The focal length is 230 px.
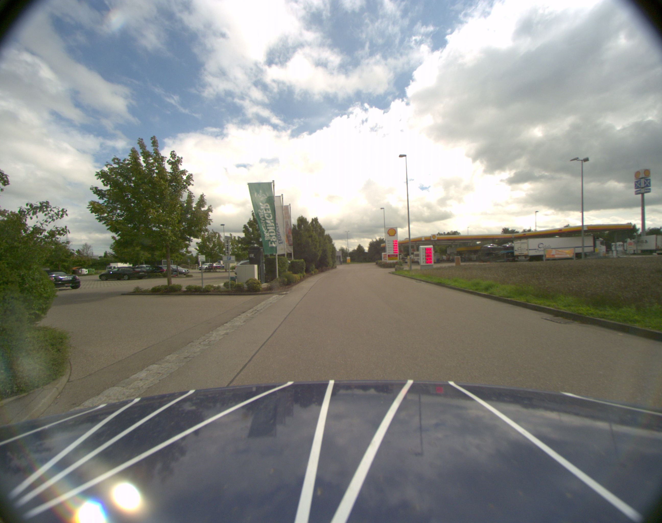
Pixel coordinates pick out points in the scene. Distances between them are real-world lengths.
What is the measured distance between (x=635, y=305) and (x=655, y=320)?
86cm

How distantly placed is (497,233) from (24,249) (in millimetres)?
62229

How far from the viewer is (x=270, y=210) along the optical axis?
47.8 feet

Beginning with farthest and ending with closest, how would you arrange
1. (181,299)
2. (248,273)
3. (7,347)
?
1. (248,273)
2. (181,299)
3. (7,347)

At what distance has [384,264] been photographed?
43.3m

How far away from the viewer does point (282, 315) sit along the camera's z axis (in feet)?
24.3

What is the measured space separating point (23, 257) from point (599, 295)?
12600 millimetres

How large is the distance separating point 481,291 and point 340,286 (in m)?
7.59

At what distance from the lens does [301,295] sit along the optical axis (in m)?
11.5

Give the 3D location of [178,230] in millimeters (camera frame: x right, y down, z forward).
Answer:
(-7688, -1686, 11649)

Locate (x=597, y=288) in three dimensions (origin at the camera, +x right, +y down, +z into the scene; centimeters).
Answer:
(789, 74, 691)

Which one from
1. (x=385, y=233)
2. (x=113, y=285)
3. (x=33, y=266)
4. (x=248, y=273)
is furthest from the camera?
(x=385, y=233)

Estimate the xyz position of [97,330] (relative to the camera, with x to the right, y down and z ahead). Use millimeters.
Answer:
(-6190, 1752, 6141)

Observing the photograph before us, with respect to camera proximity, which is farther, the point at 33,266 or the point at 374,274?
the point at 374,274

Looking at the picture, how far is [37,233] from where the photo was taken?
3.41 metres

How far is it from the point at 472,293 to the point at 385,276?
1084 centimetres

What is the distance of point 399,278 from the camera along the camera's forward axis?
61.9 ft

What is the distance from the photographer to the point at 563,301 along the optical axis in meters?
6.73

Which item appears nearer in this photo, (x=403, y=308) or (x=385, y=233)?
(x=403, y=308)

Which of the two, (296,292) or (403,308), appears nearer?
(403,308)

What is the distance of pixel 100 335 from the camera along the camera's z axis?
569cm

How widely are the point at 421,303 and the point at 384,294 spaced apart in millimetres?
2426

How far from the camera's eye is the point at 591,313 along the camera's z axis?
5.65 metres
